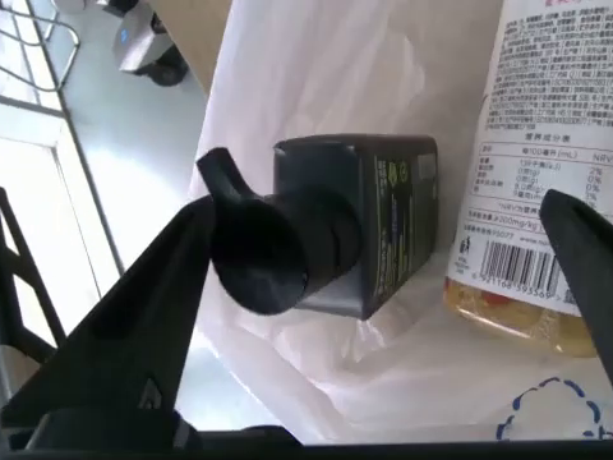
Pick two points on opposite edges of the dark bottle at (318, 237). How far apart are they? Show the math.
Actual span ≈ 5.7 cm
Endpoints: (316, 135), (321, 310)
Span in the image = √((321 - 316)² + (310 - 135)²) = 175 px
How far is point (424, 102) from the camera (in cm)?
17.2
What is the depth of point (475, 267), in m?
0.143
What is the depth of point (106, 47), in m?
2.205
